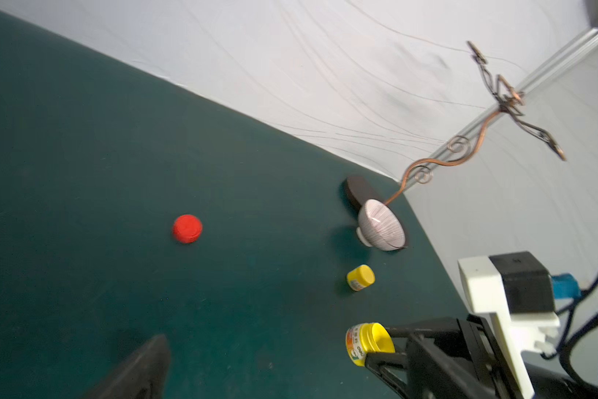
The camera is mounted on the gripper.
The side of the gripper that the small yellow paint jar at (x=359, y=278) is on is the right.
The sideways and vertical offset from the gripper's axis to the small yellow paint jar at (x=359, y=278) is 0.120 m to the right and 0.194 m down.
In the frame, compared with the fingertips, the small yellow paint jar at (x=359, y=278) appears higher.
